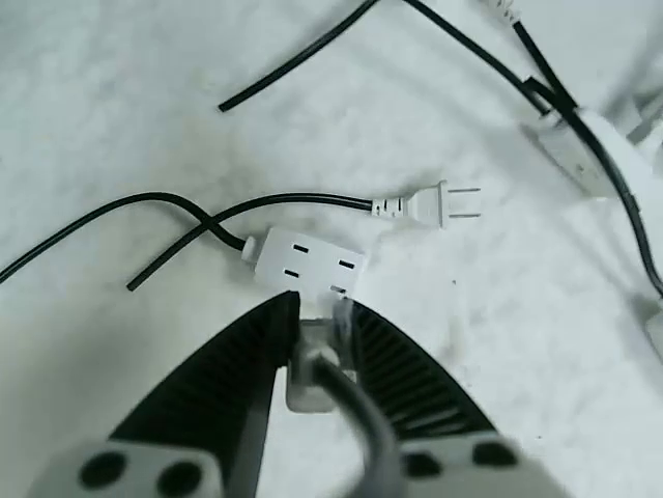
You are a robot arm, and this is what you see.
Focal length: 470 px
<question>how far away is the loose plug located at <440, 203> from the camera in this shot
(Unit: m) Tell me briefly.</question>
<answer>Looks like 0.23 m.</answer>
<question>Camera distance of the held plug located at <309, 363>? (Unit: m) Tell me briefly.</question>
<answer>Somewhere near 0.12 m.</answer>
<question>How far away from the viewer does the white socket located at <309, 265> sit? (Unit: m) Tell me briefly.</question>
<answer>Looks like 0.22 m.</answer>
<question>what is distance of the spot at <108, 463> to the camera
(Unit: m) Tell me briefly.</question>
<answer>0.07 m from the camera.</answer>
<question>How far from the camera would you say the spot at <252, 343> is? (Unit: m) Tell me briefly.</question>
<answer>Close to 0.11 m.</answer>
<question>Find the depth of the spot at <303, 151>. (Unit: m) Answer in a sentence.</question>
<answer>The camera is 0.25 m from the spot at <303, 151>.</answer>
<question>What's the 3D distance the held plug located at <309, 363> to the white socket located at <309, 265>? (Unit: m) Tell me briefly.</question>
<answer>Around 0.11 m, point to point.</answer>
